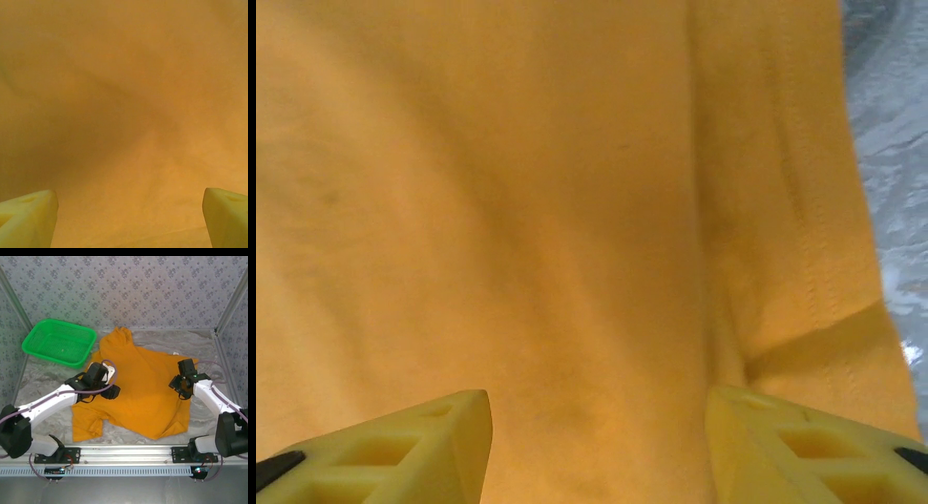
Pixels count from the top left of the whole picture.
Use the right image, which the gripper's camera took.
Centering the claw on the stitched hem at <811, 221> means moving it 72 mm right and 24 mm up.
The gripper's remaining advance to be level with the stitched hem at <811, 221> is 57 mm.
